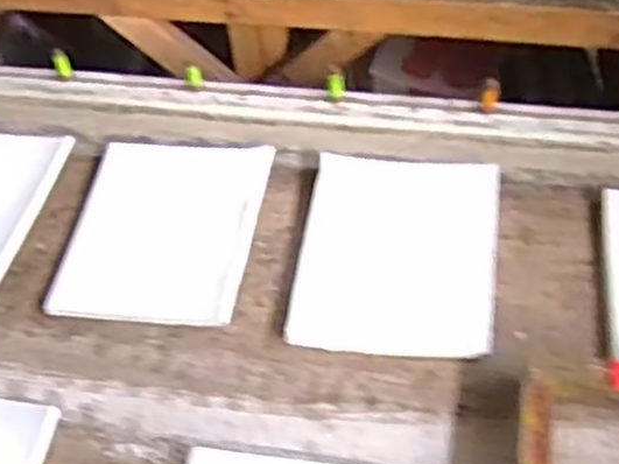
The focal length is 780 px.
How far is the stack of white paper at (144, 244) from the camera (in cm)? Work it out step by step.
Endpoints: (43, 311), (274, 150)
Physical size ≈ 34.6 cm
Size in pixels = √((274 - 43)² + (311 - 150)²) = 282 px
Depth = focal length × physical size / size in pixels = 780 × 34.6 / 282 = 95.7 cm
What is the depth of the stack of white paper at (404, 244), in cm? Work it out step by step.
Endpoints: (297, 256), (497, 256)
Physical size ≈ 23.1 cm
Size in pixels = 497 - 297 = 200 px
Depth = focal length × physical size / size in pixels = 780 × 23.1 / 200 = 90.1 cm
